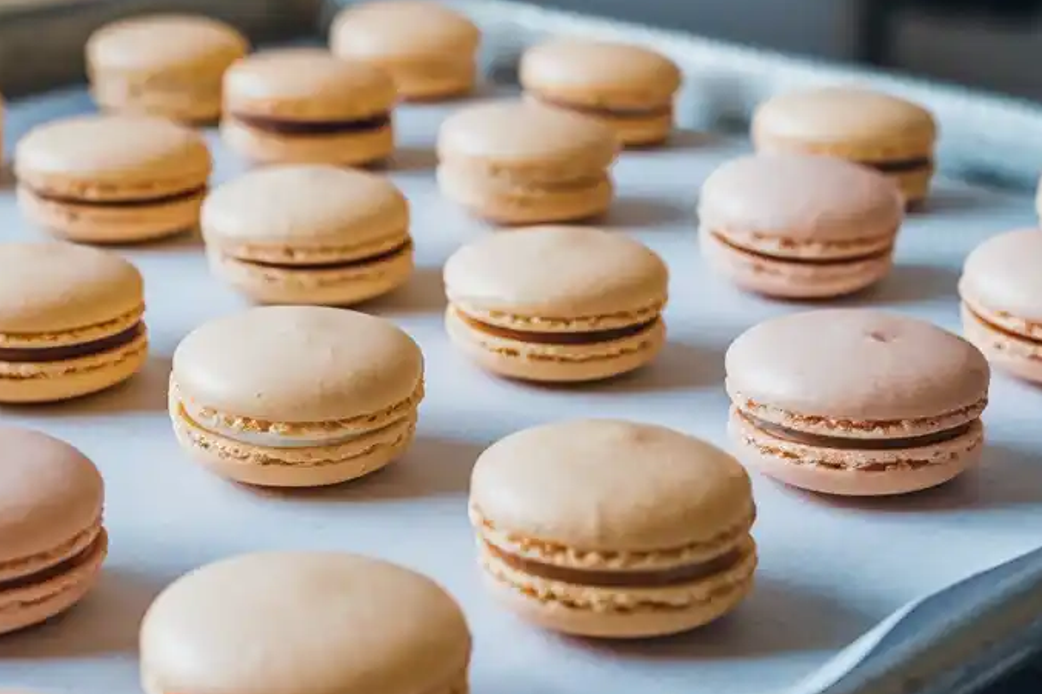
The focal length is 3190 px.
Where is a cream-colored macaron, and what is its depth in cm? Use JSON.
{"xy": [308, 234], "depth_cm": 61.8}
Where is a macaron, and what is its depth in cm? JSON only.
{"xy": [305, 673], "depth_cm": 45.4}
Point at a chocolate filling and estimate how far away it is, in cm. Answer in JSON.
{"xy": [622, 574], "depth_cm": 49.4}
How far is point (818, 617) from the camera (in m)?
0.509
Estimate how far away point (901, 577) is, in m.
0.523
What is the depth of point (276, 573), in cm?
47.6
